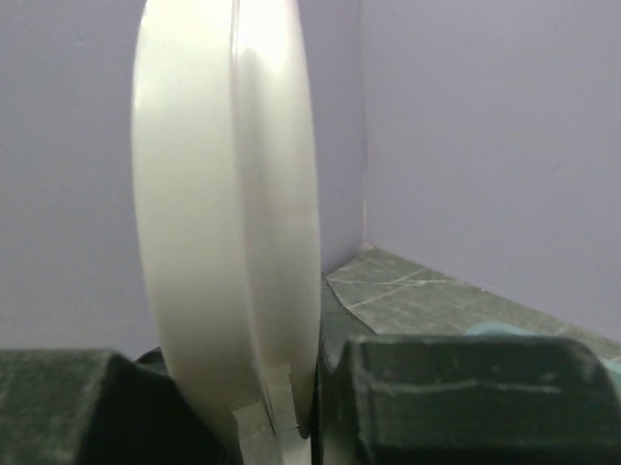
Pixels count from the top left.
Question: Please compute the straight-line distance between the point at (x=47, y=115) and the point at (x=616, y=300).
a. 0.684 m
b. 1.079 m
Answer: a. 0.684 m

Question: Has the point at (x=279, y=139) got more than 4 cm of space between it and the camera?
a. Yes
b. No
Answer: a. Yes

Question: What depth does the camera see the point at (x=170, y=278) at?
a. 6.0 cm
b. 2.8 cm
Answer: a. 6.0 cm

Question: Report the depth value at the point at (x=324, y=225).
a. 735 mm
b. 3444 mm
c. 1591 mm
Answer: a. 735 mm

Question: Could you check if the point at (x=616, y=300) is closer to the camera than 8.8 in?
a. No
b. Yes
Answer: a. No

